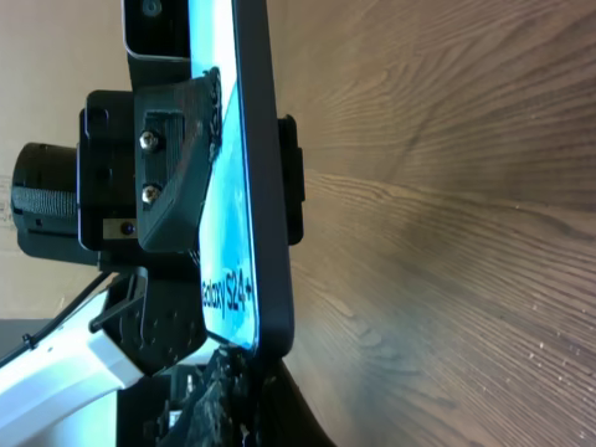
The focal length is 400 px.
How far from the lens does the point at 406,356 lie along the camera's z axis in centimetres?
39.3

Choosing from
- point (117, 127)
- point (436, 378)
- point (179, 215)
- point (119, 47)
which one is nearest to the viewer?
point (179, 215)

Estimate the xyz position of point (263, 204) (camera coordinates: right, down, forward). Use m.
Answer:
(-0.007, -0.004, 0.078)

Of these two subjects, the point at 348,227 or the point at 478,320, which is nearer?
the point at 478,320

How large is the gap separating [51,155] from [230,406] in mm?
211

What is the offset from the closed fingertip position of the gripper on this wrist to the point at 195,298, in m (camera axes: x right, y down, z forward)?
(-0.056, 0.014, 0.158)

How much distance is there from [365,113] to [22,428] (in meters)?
0.450

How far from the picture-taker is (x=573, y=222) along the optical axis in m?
0.247

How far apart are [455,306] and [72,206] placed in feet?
0.946

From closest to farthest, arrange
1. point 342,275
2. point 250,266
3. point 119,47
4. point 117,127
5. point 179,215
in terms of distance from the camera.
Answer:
1. point 250,266
2. point 179,215
3. point 117,127
4. point 342,275
5. point 119,47

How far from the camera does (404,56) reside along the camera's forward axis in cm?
41.9

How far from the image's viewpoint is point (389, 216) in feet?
1.417

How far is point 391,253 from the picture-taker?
1.390 ft

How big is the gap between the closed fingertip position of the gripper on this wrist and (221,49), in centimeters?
7.7

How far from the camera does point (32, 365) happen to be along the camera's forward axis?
0.869 feet

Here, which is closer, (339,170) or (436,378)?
(436,378)

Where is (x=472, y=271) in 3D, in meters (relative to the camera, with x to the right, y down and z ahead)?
(0.131, 0.036, 0.319)

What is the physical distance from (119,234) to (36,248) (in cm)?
10.0

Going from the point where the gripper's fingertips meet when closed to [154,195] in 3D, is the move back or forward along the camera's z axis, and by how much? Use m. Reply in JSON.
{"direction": "forward", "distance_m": 0.050}

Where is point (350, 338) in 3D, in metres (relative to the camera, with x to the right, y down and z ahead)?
(0.063, 0.141, 0.504)

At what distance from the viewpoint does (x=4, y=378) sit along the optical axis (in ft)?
0.885

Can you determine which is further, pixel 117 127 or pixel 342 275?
pixel 342 275

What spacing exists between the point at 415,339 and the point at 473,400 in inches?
3.08

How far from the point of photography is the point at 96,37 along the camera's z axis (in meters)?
0.781

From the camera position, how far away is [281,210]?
0.079m

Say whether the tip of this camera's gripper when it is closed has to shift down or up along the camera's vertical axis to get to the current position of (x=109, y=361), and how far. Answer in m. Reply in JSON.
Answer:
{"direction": "down", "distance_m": 0.059}

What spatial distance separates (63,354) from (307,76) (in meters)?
0.587
